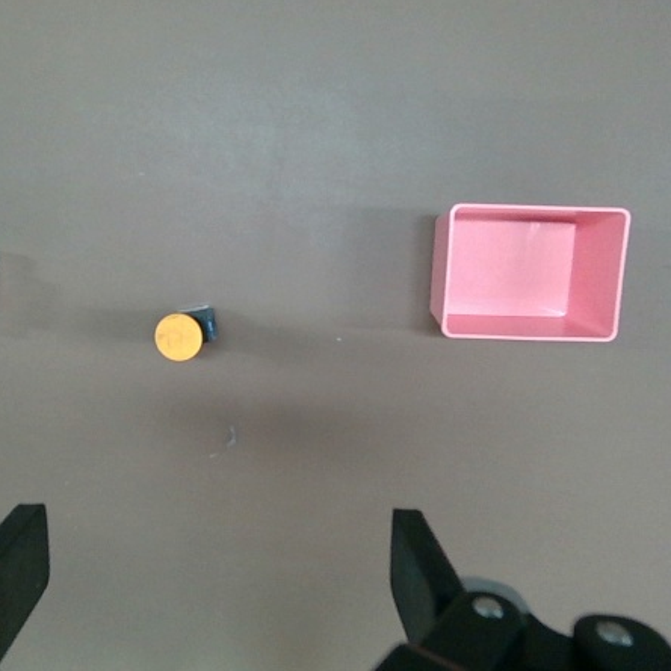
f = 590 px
What's the as-the-crow-flies distance from the yellow button at pixel 177,331 to the pink bin at pixel 520,271? A rough figure will do.
Answer: about 32 centimetres
What's the camera depth reading for the yellow button? A rough figure will do.
Answer: about 48 centimetres
check: width of the pink bin < 31 centimetres?
Answer: yep
